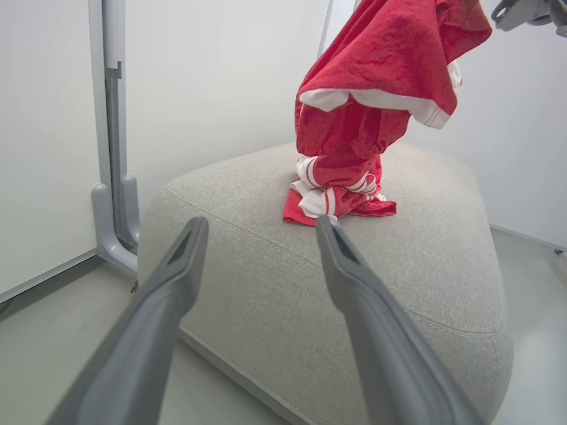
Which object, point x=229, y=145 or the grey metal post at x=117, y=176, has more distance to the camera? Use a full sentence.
Of point x=229, y=145 and the grey metal post at x=117, y=176, the more remote from the camera is point x=229, y=145.
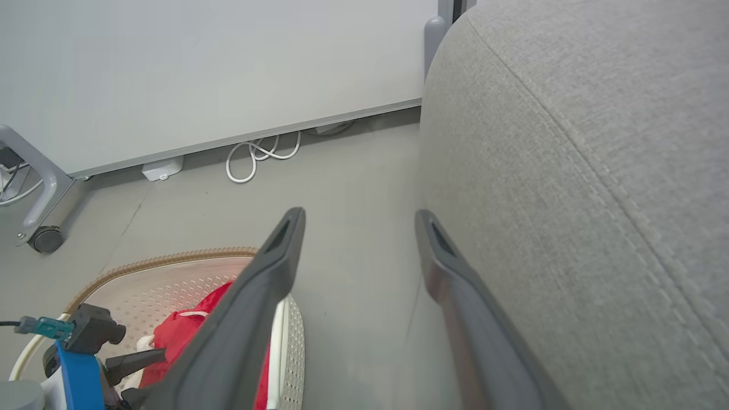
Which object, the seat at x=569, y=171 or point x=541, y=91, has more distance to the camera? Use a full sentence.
Of the seat at x=569, y=171 and point x=541, y=91, the more remote from the camera is point x=541, y=91.
